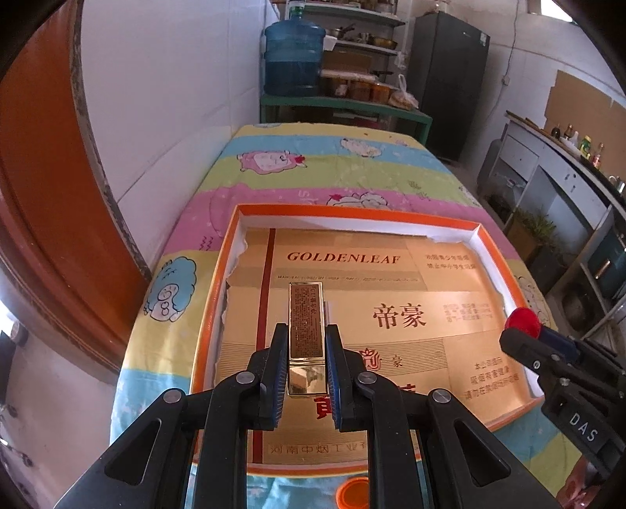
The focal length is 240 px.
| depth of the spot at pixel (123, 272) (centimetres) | 18.5 |
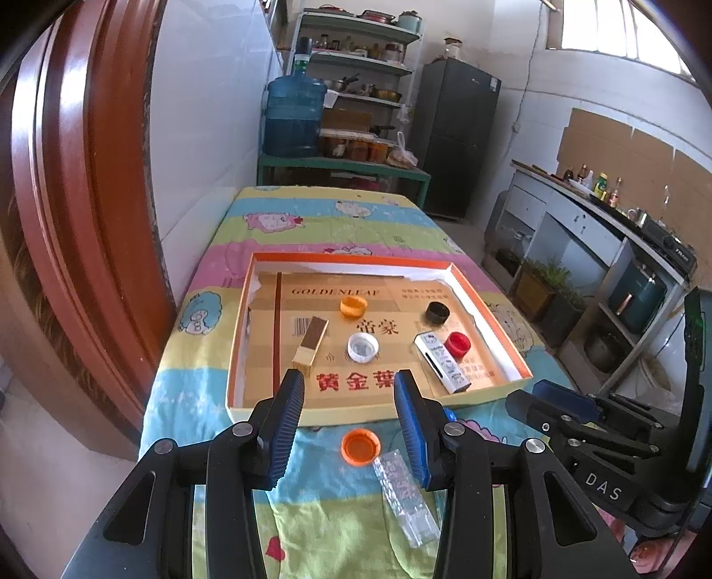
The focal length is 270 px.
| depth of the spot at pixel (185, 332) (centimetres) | 26.0 |
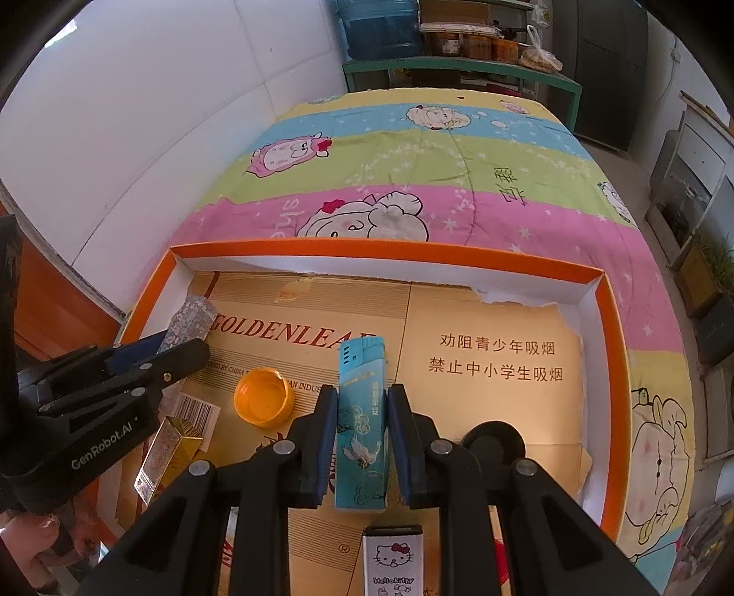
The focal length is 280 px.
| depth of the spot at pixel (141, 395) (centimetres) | 8.4 |
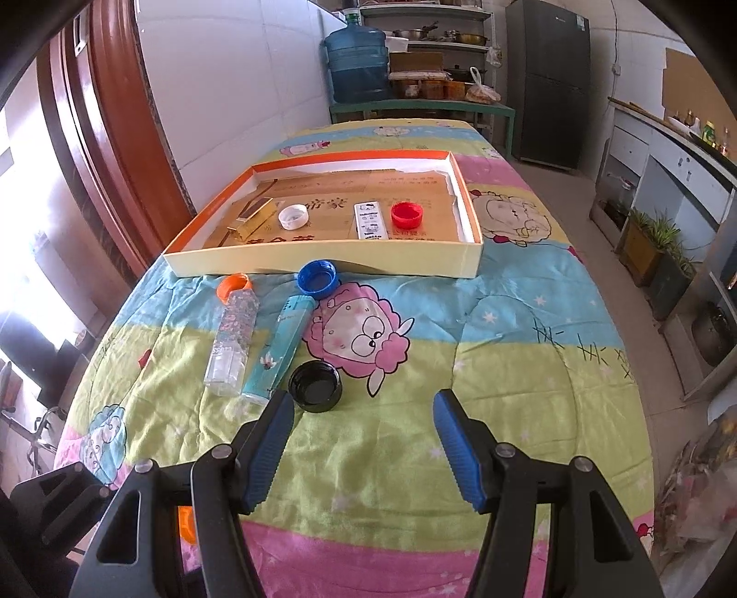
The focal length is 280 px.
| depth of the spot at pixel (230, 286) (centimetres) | 22.2 |
